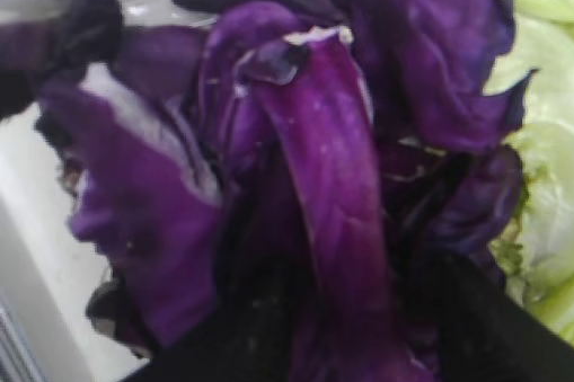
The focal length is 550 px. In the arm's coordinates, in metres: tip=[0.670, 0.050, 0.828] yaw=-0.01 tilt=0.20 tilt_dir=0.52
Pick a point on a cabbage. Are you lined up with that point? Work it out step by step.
Cabbage: at (340, 209)
Spot straight below the gripper: (366, 297)
Offset right in the image ≈ -0.007 m
Offset up in the image ≈ 0.023 m
Image right, in the arm's axes = (cos(yaw), sin(yaw)) = (cos(-0.01), sin(-0.01)) = (1.000, -0.010)
Image up, in the arm's axes = (-sin(yaw), cos(yaw)) = (0.010, 1.000)
Move = offset right × image right + offset up × image up = -0.007 × (1.000, -0.010) + 0.023 × (0.010, 1.000) = (-0.007, 0.023) m
New position = tip + move = (0.670, 0.050) + (-0.007, 0.023) = (0.663, 0.073) m
Length of the move = √((-0.007)² + 0.023²) = 0.024 m
Lined up (within 0.02 m)? 0.024 ≥ 0.02, so no
